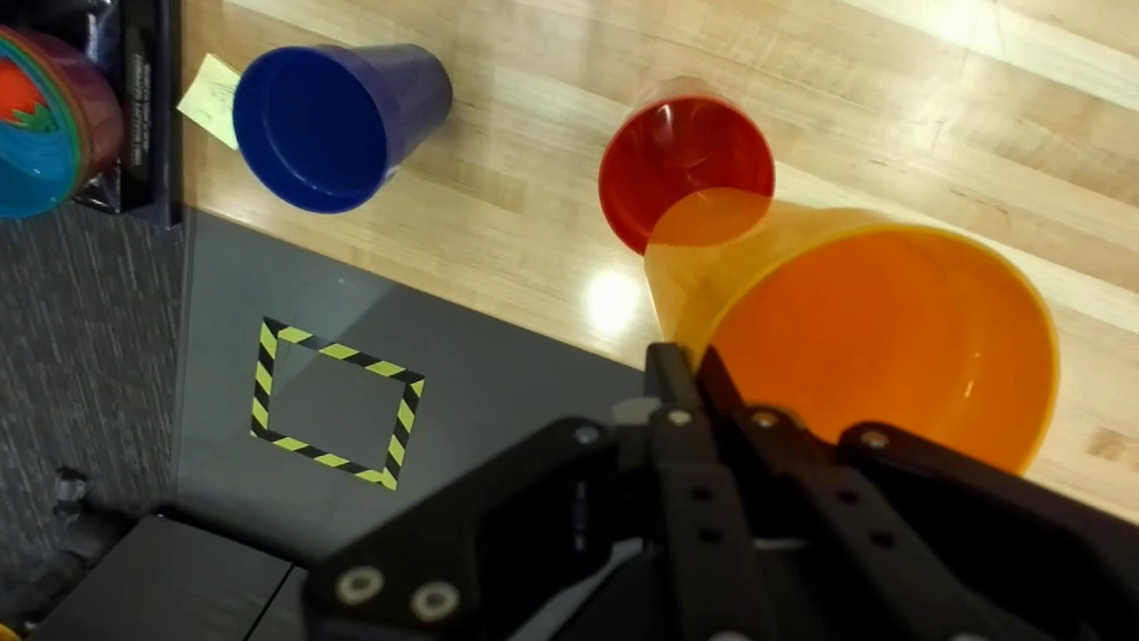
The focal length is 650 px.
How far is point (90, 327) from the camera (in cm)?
190.9
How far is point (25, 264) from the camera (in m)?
1.840
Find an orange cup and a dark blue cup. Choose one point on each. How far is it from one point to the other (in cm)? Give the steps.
Orange cup: pixel (881, 338), depth ≈ 20.9 cm
Dark blue cup: pixel (356, 125), depth ≈ 43.8 cm
Offset in the image plane ≈ 27.9 cm
Depth offset = 43.8 − 20.9 = 22.9 cm
Total distance = √(offset in the image plane² + depth offset²) = √(27.9² + 22.9²) = 36.1 cm
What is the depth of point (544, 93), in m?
0.468
